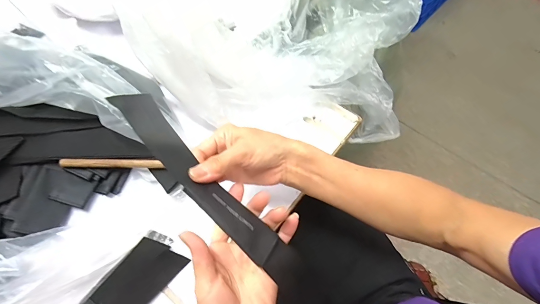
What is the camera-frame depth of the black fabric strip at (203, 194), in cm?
27.8
